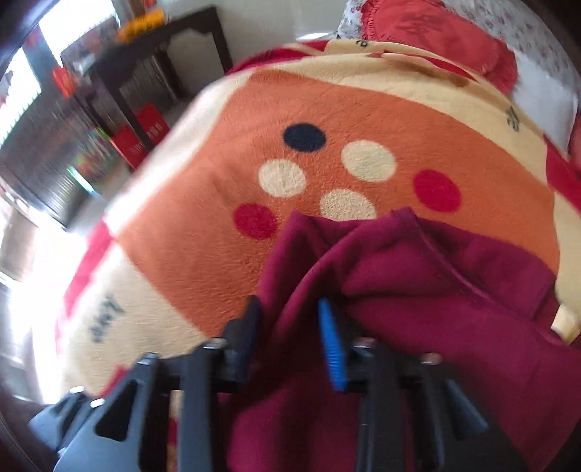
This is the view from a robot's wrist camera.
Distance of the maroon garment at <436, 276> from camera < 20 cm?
Yes.
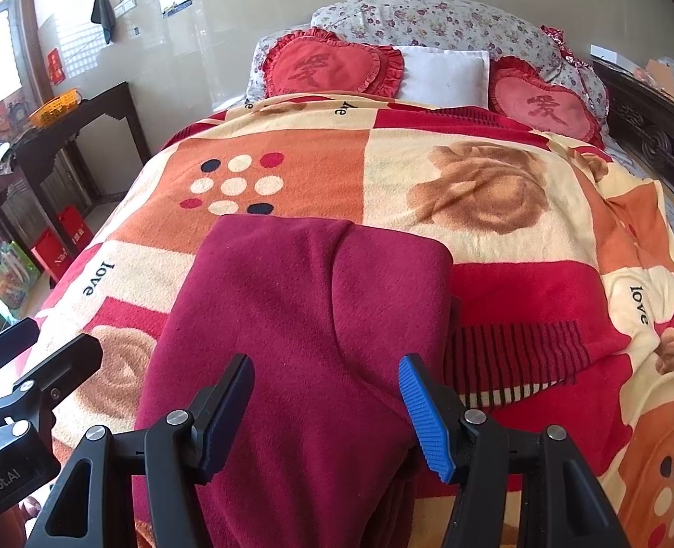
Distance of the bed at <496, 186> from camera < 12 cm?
No.
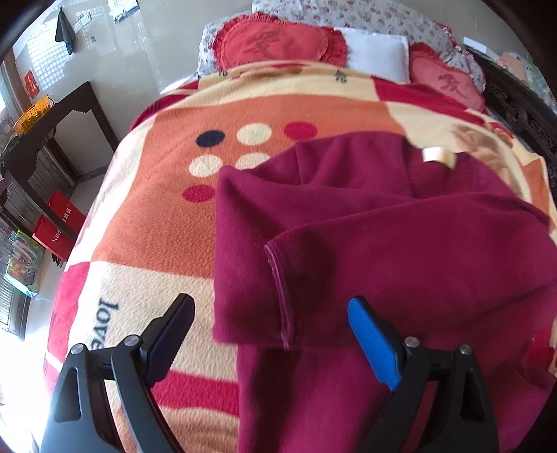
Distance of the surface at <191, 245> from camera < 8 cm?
No.
